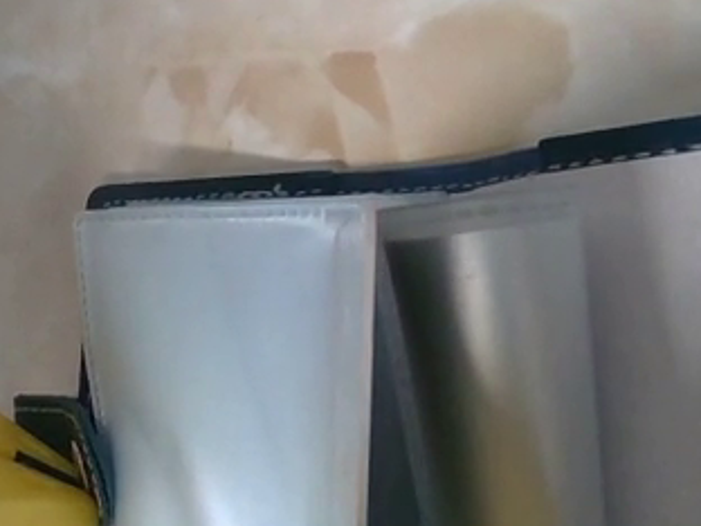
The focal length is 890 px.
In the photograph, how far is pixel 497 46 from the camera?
0.393 feet

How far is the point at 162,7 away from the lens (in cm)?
16.2

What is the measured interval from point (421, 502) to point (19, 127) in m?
0.127

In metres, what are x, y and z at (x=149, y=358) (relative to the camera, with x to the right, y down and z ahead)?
(-0.032, 0.015, 0.140)

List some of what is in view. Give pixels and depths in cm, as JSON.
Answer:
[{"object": "silver card", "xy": [497, 421], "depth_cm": 10.1}]

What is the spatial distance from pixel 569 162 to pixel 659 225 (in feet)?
0.052

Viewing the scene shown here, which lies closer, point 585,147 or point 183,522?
point 585,147

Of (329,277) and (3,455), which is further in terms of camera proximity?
(3,455)

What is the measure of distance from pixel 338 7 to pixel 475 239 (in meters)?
0.052

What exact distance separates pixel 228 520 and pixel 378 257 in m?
0.048

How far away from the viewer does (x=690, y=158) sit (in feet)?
0.326

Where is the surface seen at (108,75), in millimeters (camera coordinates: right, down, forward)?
(-46, -36, 171)

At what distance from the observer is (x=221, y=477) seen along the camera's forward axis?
13.1cm

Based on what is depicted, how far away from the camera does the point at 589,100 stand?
111mm

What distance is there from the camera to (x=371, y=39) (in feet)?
0.435

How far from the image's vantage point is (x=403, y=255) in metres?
0.109

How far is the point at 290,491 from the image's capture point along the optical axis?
0.403ft

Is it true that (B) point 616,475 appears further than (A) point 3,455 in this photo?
No
